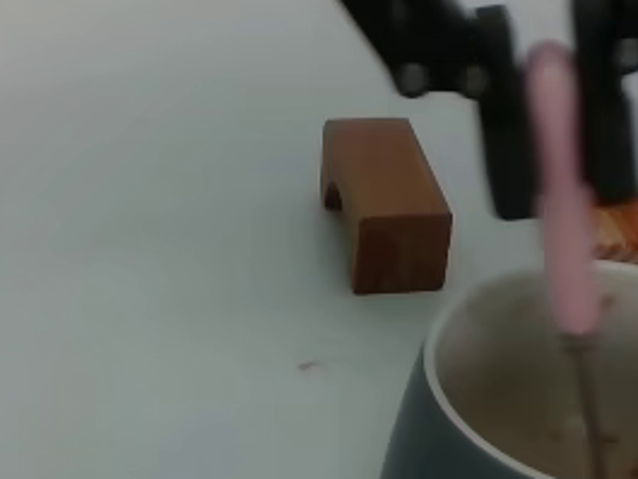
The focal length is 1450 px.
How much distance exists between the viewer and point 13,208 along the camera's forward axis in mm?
490

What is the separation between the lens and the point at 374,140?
0.478 metres

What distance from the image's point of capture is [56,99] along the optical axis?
1.808ft

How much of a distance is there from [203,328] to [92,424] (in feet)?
0.178

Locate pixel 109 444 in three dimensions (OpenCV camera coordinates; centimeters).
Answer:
(-5.8, 5.6, 39.7)

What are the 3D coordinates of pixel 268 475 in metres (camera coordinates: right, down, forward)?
(-0.014, 0.064, 0.391)

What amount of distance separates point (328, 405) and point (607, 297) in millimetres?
108

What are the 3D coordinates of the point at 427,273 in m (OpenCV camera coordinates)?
(0.034, 0.011, 0.460)

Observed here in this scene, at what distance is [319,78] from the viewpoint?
1.901 feet

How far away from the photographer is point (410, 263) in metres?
0.456

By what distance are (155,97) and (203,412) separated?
0.595 feet

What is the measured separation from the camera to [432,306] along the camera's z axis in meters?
0.460

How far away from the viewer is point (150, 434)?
0.402 meters

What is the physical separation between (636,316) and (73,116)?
27.0cm

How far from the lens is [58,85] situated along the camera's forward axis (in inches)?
22.04

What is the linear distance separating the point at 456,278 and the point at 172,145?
4.80 inches

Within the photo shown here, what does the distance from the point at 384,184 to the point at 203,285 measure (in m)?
0.065

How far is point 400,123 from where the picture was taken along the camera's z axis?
1.598 ft
